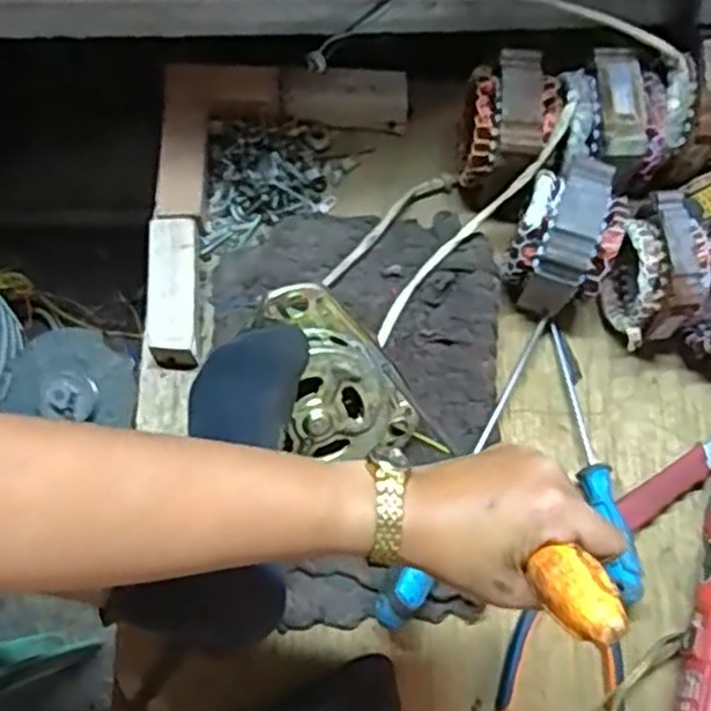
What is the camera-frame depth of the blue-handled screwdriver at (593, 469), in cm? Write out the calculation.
Edges: (550, 325), (641, 600)
Physical size across the view: about 24.6 cm
Size in the image = sqrt((641 - 550)^2 + (600 - 325)^2) = 290 px
Focal length: about 790 px
Depth = focal length * physical size / size in the image = 790 * 24.6 / 290 = 67.0 cm
